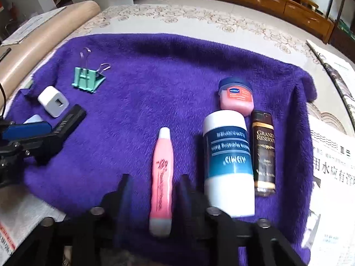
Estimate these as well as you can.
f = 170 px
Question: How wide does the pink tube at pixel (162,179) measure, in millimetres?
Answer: Just about 15 millimetres.

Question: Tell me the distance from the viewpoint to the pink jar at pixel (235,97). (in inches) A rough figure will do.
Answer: 5 inches from the camera.

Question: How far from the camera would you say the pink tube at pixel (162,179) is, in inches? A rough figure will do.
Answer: Approximately 5 inches.

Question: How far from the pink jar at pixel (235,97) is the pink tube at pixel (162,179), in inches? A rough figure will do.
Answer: Roughly 4 inches in a straight line.

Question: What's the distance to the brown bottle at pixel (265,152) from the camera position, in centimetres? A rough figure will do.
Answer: It's roughly 12 centimetres from the lens.

